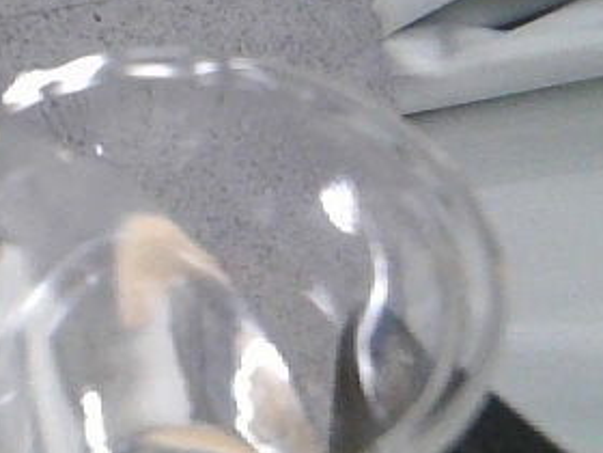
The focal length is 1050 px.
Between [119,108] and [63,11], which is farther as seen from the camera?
[63,11]

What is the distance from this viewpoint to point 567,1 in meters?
0.506

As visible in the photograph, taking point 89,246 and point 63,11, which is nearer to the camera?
point 89,246

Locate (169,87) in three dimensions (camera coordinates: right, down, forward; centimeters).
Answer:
(-1.6, -1.7, 12.9)

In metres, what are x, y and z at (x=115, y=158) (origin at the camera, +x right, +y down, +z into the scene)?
(-0.021, -0.008, 0.119)

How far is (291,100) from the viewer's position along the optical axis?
142 mm

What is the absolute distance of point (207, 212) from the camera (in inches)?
5.25

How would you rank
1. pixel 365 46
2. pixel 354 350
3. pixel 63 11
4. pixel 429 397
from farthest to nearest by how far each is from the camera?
pixel 365 46
pixel 63 11
pixel 354 350
pixel 429 397

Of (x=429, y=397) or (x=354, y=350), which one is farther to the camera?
(x=354, y=350)

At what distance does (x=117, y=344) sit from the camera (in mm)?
106

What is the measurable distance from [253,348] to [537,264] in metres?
0.468

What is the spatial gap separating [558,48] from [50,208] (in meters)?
0.423

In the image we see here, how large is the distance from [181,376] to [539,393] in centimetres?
47.6

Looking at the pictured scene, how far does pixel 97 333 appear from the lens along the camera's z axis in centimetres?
10.5

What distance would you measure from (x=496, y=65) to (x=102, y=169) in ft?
1.402

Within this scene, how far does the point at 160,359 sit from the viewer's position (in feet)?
0.351

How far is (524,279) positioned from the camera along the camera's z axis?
0.563 m

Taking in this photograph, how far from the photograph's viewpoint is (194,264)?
0.357ft

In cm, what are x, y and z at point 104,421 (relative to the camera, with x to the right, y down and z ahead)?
(-1.9, 1.9, 10.5)

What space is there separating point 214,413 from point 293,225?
33 mm

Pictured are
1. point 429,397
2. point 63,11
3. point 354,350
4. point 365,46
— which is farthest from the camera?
point 365,46

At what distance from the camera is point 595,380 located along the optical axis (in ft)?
1.784

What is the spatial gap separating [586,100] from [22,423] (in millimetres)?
472
